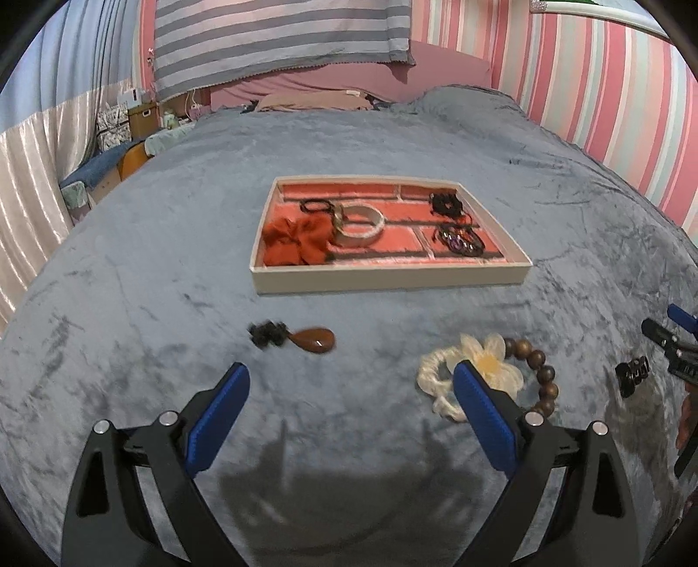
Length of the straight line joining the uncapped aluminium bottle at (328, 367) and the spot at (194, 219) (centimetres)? not in the image
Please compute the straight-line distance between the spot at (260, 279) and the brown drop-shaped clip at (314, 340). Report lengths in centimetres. 8.2
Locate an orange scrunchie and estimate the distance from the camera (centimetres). (296, 242), 26.9 centimetres
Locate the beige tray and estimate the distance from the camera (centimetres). (392, 275), 26.7 centimetres
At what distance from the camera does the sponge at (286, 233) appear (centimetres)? not in frame
